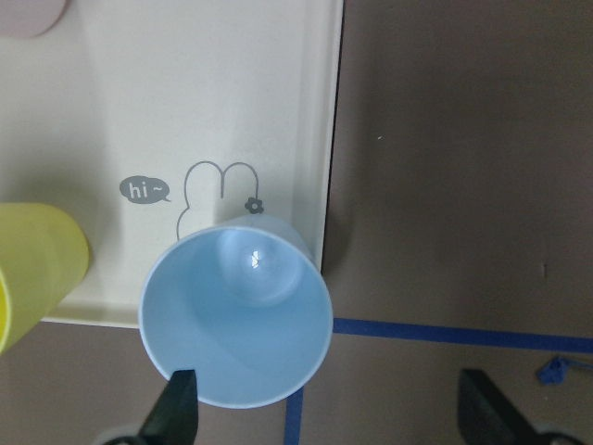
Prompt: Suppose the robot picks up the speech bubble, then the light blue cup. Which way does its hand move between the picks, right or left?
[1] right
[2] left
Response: 1

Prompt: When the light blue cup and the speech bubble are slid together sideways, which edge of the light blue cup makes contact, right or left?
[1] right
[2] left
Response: 2

